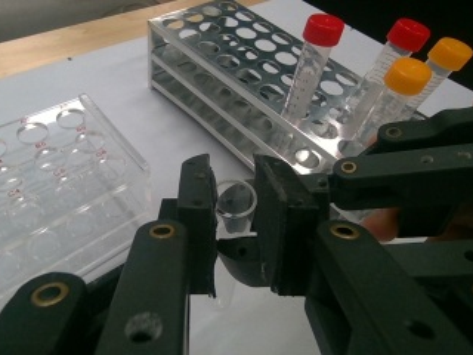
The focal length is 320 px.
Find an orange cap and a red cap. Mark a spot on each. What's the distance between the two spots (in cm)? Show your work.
Orange cap: pixel (407, 77), depth: about 17.2 cm
Red cap: pixel (324, 25), depth: about 17.8 cm
Offset in the image plane: about 5.3 cm
Depth offset = 17.8 - 17.2 = 0.6 cm
Straight-line distance = sqrt(offset in the image plane^2 + depth offset^2) = sqrt(5.3^2 + 0.6^2) = 5.3 cm
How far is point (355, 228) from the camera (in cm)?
7.3
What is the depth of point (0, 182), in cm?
16.5
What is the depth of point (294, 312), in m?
0.212
